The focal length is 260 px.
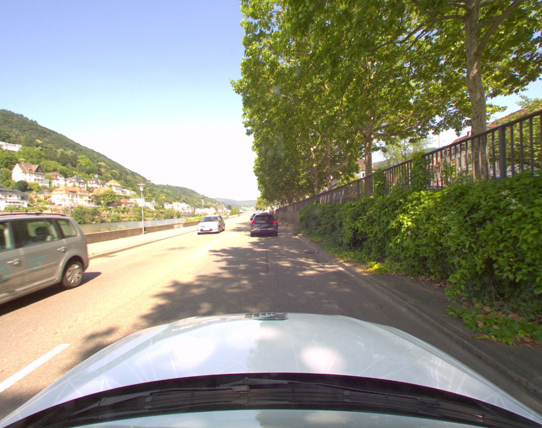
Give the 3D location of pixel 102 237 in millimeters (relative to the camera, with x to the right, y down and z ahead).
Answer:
(-4482, 611, 6798)

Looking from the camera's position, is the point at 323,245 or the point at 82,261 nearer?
the point at 82,261

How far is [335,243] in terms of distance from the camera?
32.1ft

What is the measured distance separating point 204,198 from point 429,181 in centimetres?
3862

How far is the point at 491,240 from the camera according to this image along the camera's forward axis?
3.41 metres

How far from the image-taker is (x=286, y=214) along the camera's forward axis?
136 feet

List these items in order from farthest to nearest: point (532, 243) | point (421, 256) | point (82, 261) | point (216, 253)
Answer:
point (216, 253) → point (82, 261) → point (421, 256) → point (532, 243)

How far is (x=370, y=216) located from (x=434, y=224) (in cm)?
272

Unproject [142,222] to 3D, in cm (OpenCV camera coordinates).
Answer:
(-1030, 64, 2067)

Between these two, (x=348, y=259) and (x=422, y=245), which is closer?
(x=422, y=245)

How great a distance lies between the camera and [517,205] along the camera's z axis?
3.28 meters

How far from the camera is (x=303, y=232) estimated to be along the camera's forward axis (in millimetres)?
17054

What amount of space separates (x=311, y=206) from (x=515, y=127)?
1384 cm

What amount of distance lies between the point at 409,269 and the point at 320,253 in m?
4.38

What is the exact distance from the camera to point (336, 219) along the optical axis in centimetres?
1090

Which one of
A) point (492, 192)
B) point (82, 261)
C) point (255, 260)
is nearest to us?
point (492, 192)

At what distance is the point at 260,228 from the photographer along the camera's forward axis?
16.3 m

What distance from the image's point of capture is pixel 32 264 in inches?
179

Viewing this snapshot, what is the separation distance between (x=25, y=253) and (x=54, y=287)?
1329mm

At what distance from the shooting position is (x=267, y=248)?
11534 millimetres

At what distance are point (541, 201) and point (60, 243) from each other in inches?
303

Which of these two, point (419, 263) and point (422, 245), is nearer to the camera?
point (422, 245)

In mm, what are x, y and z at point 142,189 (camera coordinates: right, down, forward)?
(-10293, -1915, 20647)
